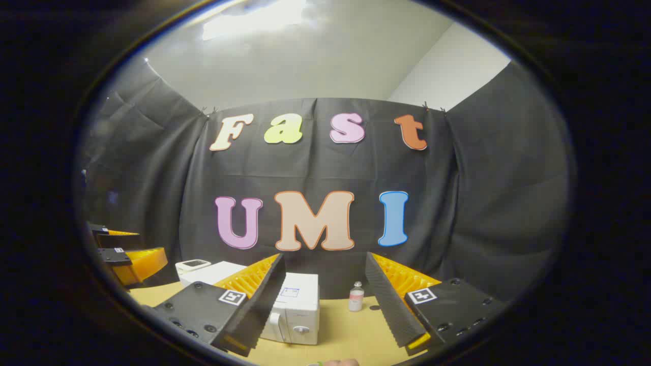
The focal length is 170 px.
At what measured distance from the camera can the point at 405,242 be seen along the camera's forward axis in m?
0.692

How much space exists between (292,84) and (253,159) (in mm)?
1531

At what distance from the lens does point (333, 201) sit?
29.40 inches

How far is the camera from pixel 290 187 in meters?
0.768

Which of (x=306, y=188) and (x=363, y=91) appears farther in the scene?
(x=363, y=91)

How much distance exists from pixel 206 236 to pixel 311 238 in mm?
600

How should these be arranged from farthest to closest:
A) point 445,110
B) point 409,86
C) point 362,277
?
1. point 409,86
2. point 445,110
3. point 362,277

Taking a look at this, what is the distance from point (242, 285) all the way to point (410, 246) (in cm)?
81.0

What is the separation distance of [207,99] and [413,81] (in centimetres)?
274.3

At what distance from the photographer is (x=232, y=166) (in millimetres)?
788

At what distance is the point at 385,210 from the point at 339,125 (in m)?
0.570

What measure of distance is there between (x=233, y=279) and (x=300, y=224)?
2.151 feet

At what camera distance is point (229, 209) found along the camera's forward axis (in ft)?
2.382

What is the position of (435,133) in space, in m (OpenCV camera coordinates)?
(0.661, -0.368, 0.783)

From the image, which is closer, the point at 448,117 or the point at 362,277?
the point at 362,277

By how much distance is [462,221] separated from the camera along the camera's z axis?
0.622 meters

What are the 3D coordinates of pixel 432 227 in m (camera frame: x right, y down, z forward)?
(0.540, 0.241, 0.684)

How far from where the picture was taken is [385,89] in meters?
1.687

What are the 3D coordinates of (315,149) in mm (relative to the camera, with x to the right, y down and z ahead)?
(-59, -219, 817)

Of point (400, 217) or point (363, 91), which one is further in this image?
point (363, 91)

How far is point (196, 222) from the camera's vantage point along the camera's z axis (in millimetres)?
703

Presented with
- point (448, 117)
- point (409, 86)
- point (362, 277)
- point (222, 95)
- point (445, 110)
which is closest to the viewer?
point (362, 277)

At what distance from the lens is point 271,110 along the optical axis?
2.942 ft
